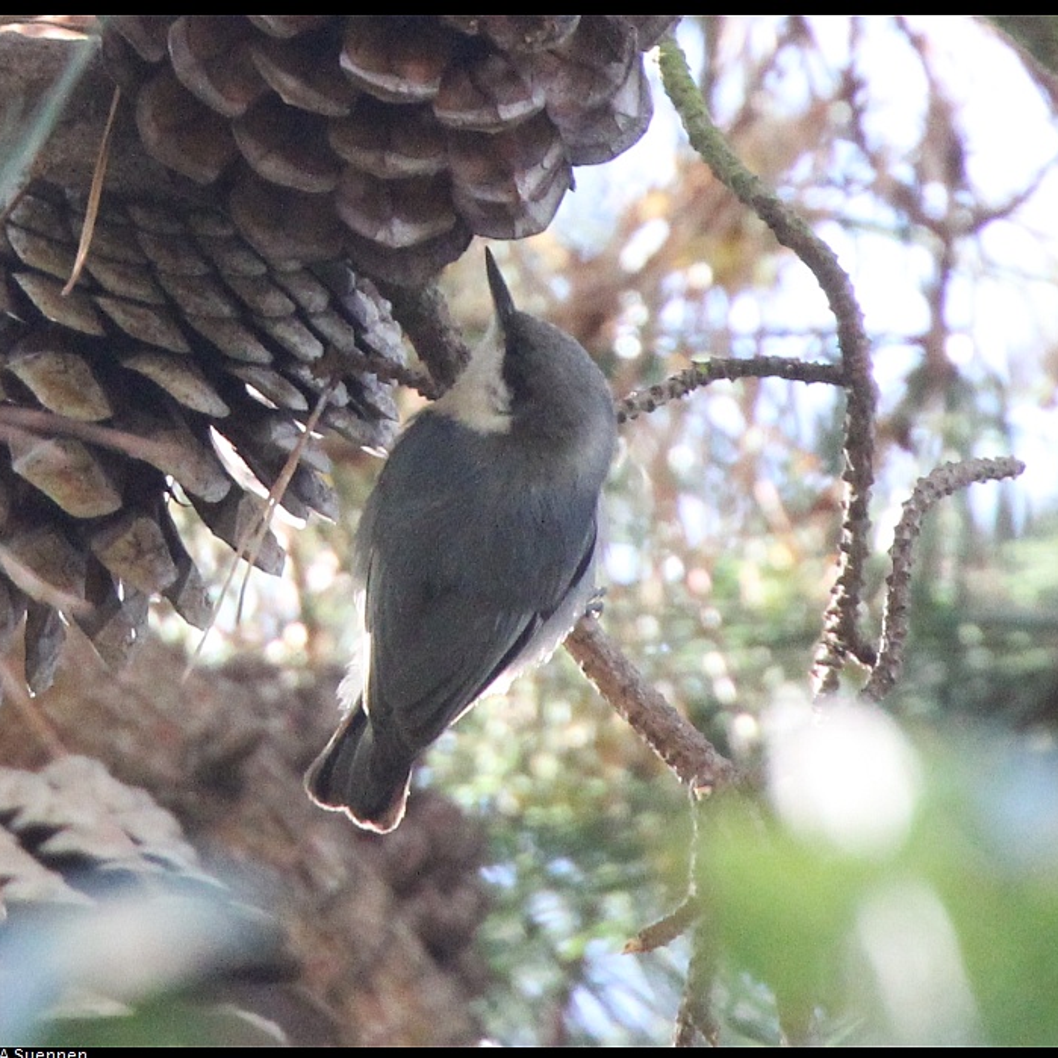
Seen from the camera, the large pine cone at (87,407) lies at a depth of 33.2 centimetres.
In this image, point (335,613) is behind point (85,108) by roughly 17.8 centimetres.
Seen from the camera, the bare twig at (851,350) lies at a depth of 36.9 centimetres.
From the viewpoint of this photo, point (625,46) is 33.6 centimetres away.
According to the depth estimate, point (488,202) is 33.4 centimetres from the camera.
